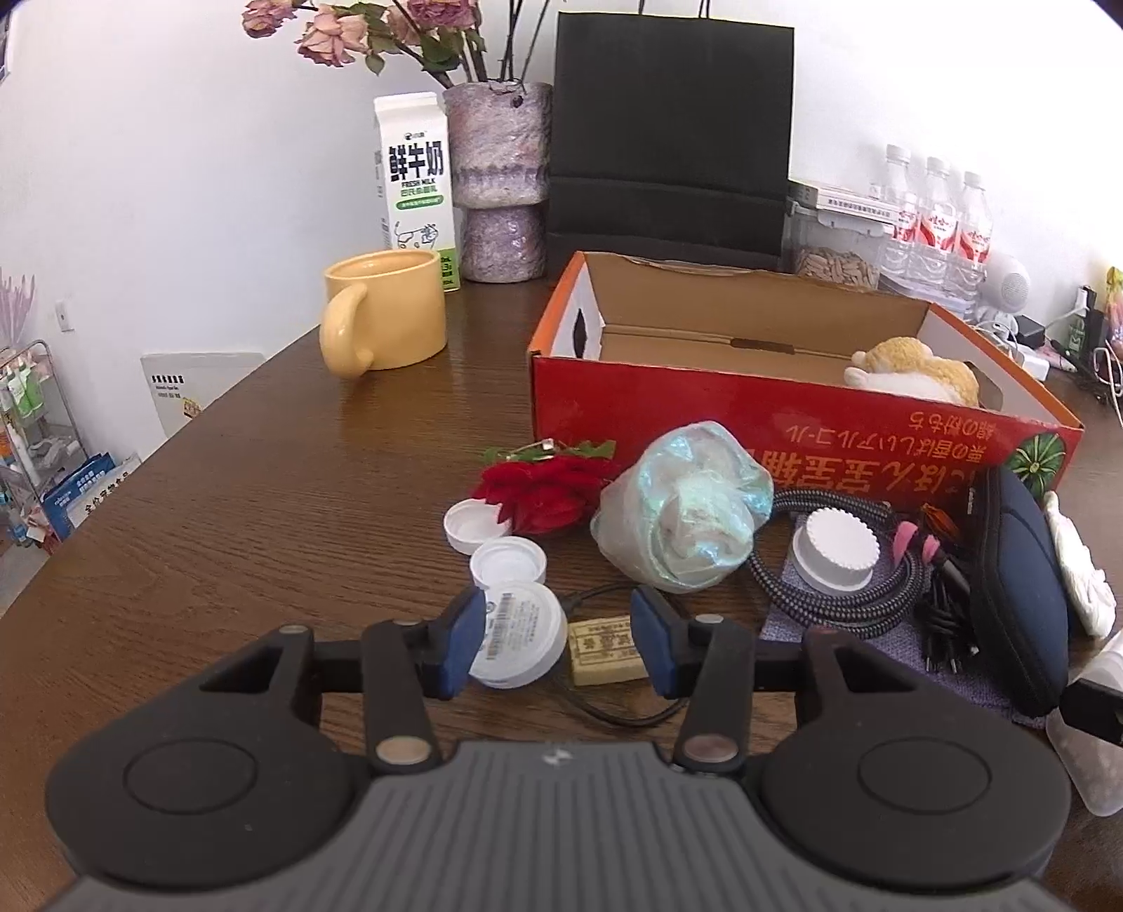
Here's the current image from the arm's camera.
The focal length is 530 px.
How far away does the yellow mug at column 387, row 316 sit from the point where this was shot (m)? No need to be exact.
Around 0.36 m
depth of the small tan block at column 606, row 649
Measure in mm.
Around 170 mm
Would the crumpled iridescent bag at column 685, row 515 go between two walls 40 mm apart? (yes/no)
No
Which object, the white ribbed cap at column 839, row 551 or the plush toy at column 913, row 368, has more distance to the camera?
The plush toy
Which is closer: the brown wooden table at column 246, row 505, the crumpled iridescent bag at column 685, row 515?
The crumpled iridescent bag
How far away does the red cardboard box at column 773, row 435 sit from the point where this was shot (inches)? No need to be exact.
Around 9 in
